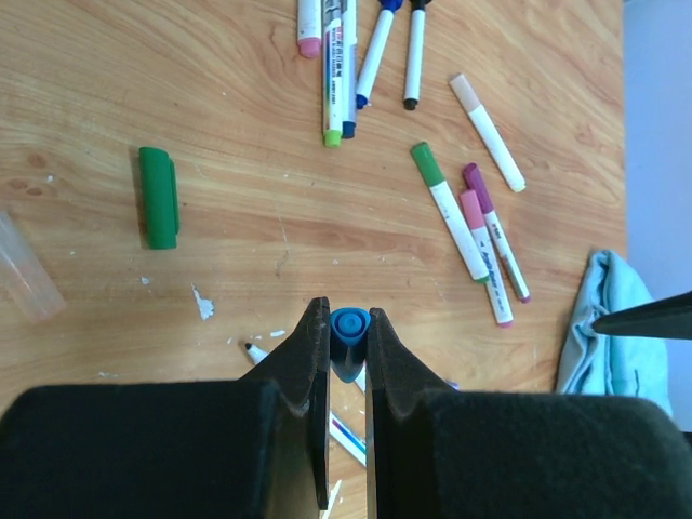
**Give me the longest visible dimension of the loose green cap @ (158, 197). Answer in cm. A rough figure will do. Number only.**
4

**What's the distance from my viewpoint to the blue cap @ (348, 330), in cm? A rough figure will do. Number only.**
13

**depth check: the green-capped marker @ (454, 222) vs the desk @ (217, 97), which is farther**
green-capped marker

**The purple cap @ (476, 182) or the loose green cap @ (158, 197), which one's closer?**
loose green cap

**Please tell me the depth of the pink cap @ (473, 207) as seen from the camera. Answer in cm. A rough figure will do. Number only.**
33

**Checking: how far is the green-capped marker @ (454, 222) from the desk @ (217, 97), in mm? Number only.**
185

